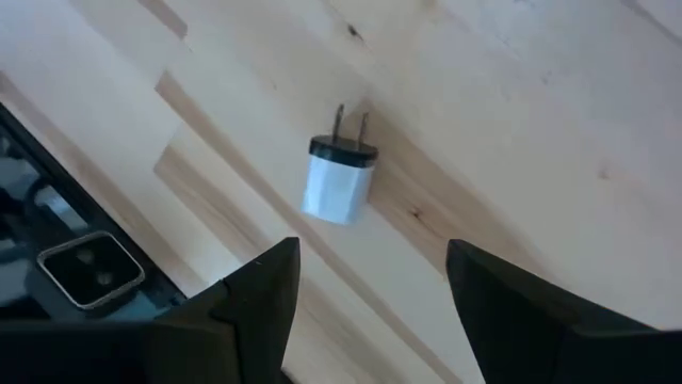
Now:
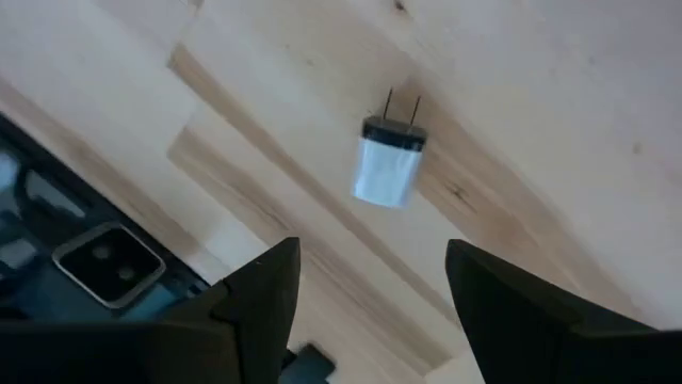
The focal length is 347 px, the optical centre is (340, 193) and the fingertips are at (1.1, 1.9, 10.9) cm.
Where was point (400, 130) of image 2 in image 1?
[348, 147]
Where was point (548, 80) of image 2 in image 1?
[501, 98]
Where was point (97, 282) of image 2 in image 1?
[73, 284]
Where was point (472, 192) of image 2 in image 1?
[431, 213]
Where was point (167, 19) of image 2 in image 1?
[157, 48]
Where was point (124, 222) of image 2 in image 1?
[114, 232]
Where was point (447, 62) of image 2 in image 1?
[398, 81]
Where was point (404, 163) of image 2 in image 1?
[350, 180]
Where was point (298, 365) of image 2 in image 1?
out of view
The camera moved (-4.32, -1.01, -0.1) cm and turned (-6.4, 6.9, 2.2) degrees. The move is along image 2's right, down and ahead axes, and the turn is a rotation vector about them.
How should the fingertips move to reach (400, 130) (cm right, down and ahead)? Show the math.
In image 1: (348, 147)
Lens distortion: small
Without the rotation = (348, 147) rotated by (6.4, -6.9, -2.2) degrees = (303, 107)
Shift in x = 303 − 400 = -97 px
Pixels from centre = 303 − 340 = -37 px
Depth = (focal length × move right − pixels from centre × move ahead) / shift = (347 × (-4.32) − (-37) × (-0.1)) / (-97) = (-1499.04 − 3.7) / (-97) = -1502.74 / (-97) = 15.5 cm
Right of the camera = (x − centre x) × depth / focal length = (400 − 340) × 15.5 / 347 = 2.7 cm
Down from the camera = (y − centre y) × depth / focal length = (130 − 193) × 15.5 / 347 = -2.8 cm
Offset = (right, down, depth) − fingertips = (2.7, -2.8, 15.5) − (1.1, 1.9, 10.9) = (1.6, -4.7, 4.6) cm
Between the fingers? no
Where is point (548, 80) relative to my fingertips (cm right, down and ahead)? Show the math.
In image 1: (501, 98)
Lens distortion: small
Without the rotation = (501, 98) rotated by (6.4, -6.9, -2.2) degrees = (453, 55)
Shift in x = 453 − 548 = -95 px
Pixels from centre = 453 − 340 = 113 px
Depth = (focal length × move right − pixels from centre × move ahead) / shift = (347 × (-4.32) − 113 × (-0.1)) / (-95) = (-1499.04 − (-11.3)) / (-95) = -1487.74 / (-95) = 15.7 cm
Right of the camera = (x − centre x) × depth / focal length = (548 − 340) × 15.7 / 347 = 9.4 cm
Down from the camera = (y − centre y) × depth / focal length = (80 − 193) × 15.7 / 347 = -5.1 cm
Offset = (right, down, depth) − fingertips = (9.4, -5.1, 15.7) − (1.1, 1.9, 10.9) = (8.3, -7.0, 4.8) cm
Between the fingers? no
